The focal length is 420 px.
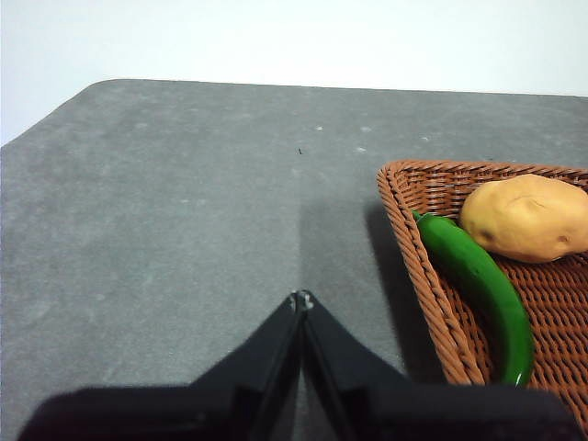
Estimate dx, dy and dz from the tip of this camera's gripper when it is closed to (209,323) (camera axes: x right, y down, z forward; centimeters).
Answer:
(-6.0, 4.1, 14.5)

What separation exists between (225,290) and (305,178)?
7.49 inches

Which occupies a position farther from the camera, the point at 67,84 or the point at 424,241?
the point at 67,84

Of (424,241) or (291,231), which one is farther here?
(291,231)

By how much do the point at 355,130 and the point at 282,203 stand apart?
0.225m

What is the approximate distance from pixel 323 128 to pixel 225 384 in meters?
0.537

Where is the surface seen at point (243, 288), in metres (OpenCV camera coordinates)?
(-0.043, 0.049, 0.308)

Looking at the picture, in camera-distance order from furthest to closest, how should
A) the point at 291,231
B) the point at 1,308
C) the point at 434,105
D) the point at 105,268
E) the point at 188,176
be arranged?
the point at 434,105
the point at 188,176
the point at 291,231
the point at 105,268
the point at 1,308

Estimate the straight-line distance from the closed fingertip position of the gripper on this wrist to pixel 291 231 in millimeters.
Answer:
238

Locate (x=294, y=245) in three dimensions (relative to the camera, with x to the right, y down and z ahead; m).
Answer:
(-0.006, 0.021, 0.353)

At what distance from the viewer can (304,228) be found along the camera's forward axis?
377 mm

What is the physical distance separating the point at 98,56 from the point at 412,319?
68.9 cm

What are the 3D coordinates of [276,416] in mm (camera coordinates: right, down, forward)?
(-5, 40, 86)

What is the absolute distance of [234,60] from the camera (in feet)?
2.383

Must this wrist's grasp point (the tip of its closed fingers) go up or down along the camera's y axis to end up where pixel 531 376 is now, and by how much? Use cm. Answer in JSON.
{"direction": "down", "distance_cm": 5.8}

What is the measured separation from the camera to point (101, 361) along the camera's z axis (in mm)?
249

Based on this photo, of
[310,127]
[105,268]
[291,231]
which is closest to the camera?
[105,268]

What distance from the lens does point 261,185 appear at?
1.440 ft

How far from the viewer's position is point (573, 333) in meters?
0.269

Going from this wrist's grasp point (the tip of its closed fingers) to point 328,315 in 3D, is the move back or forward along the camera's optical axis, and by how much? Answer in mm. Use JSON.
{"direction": "back", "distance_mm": 20}

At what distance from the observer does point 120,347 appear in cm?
25.8

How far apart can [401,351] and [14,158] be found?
1.504ft

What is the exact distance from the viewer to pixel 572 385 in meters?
0.236

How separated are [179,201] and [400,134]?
1.065 ft

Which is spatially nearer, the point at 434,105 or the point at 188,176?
the point at 188,176

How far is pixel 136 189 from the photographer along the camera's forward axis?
1.375 ft

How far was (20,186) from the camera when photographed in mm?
414
